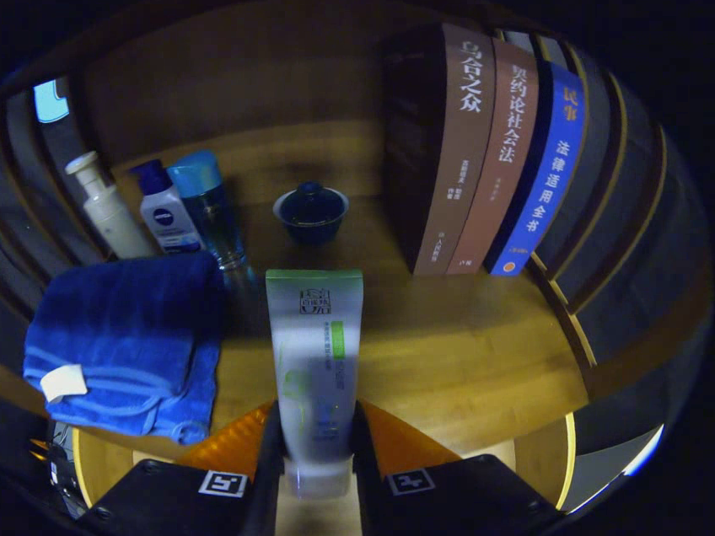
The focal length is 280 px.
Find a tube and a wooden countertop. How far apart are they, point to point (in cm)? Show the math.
Tube: pixel (314, 356), depth: about 10.8 cm
Wooden countertop: pixel (455, 348), depth: about 20.2 cm
Difference in the image plane: about 11.6 cm
Depth difference = 20.2 - 10.8 = 9.4 cm
Straight-line distance = sqrt(difference in the image plane^2 + depth difference^2) = sqrt(11.6^2 + 9.4^2) = 14.9 cm
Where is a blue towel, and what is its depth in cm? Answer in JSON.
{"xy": [126, 340], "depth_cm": 15.8}
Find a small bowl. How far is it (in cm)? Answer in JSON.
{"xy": [310, 213], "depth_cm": 27.1}
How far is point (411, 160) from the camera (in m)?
0.206
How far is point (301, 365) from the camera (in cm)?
10.9
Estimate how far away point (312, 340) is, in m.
0.108
